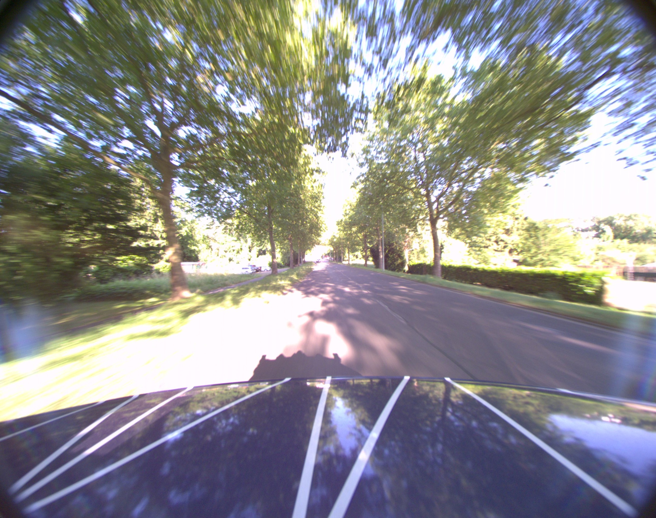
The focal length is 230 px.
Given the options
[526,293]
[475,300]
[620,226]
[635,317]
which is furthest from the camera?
[620,226]

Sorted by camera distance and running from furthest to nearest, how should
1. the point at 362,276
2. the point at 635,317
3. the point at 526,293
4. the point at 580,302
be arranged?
the point at 362,276 > the point at 526,293 > the point at 580,302 > the point at 635,317

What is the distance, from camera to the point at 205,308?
309 inches

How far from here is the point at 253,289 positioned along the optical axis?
12.7 m

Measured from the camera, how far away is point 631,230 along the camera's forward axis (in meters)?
70.7

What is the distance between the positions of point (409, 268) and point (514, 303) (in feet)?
109

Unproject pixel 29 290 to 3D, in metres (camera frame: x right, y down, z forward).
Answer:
(-14.39, 1.40, 11.06)

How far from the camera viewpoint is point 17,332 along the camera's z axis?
393 inches

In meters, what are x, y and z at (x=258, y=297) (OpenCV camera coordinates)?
(-2.97, 1.48, 9.62)

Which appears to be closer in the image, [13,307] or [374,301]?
[374,301]

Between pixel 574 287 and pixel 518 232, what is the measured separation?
30.2 meters

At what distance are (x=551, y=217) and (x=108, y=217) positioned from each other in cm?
3412

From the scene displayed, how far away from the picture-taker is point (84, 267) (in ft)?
44.8

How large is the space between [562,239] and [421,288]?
64.5 feet

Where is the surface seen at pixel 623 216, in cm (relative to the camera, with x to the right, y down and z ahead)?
(9334, -1440, 7302)

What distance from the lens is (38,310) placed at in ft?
37.3

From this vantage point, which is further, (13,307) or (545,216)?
(545,216)

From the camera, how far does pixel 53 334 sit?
9178 mm

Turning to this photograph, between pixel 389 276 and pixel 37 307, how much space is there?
21.3 meters

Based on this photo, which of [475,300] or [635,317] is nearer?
[475,300]

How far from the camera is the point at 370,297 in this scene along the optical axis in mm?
9826

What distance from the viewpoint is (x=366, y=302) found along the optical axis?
870 centimetres

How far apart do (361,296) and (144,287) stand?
18233mm
